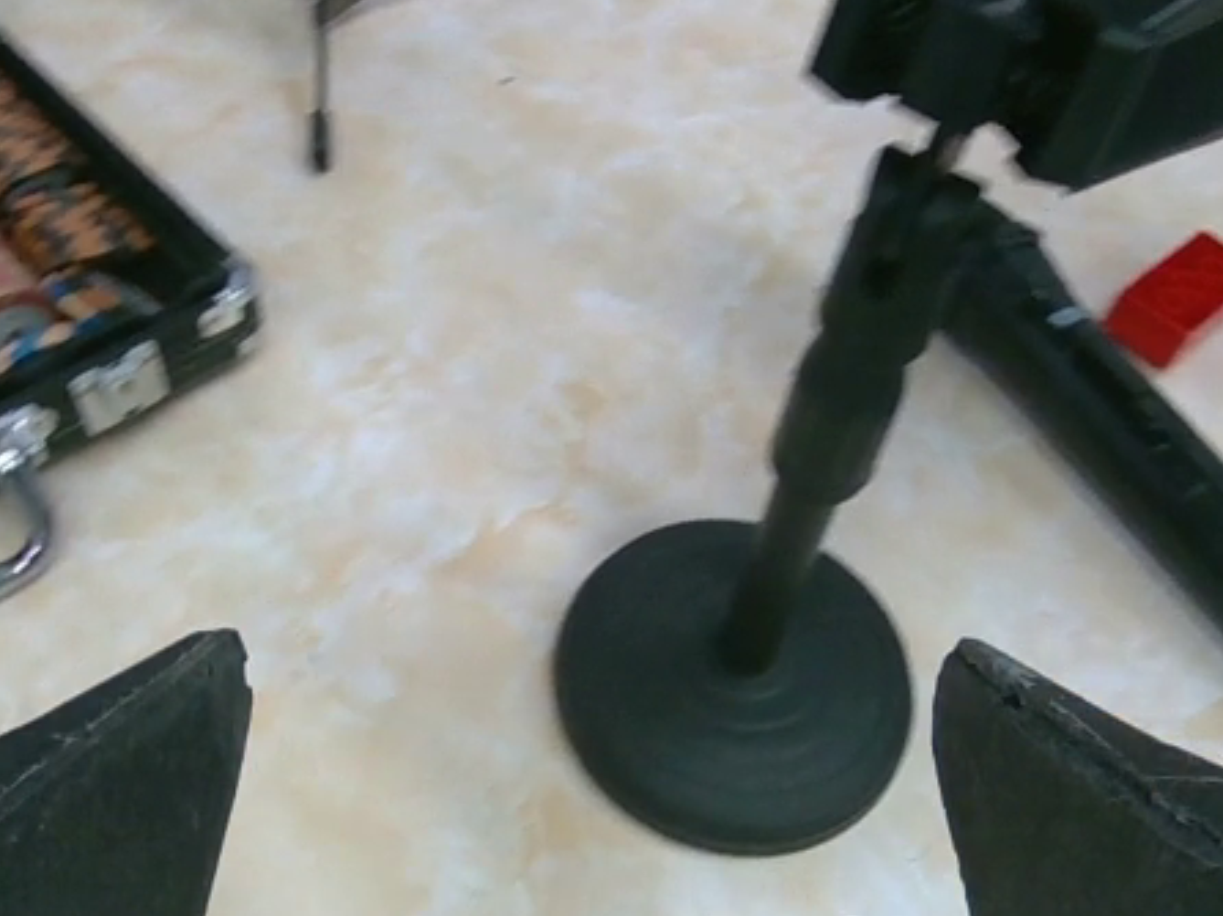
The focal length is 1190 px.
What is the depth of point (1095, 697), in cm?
37.8
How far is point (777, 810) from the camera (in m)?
0.33
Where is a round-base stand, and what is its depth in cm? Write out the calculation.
Pixel: (733, 684)
Edge pixels: (585, 585), (882, 791)
Span in the image = sqrt((882 - 585)^2 + (791 - 585)^2) = 361 px
Actual span ≈ 10.7 cm
Distance = focal length * actual span / span in the image = 1190 * 10.7 / 361 = 35.3 cm
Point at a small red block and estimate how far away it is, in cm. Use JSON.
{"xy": [1188, 300], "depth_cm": 46.4}
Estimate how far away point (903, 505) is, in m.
0.42
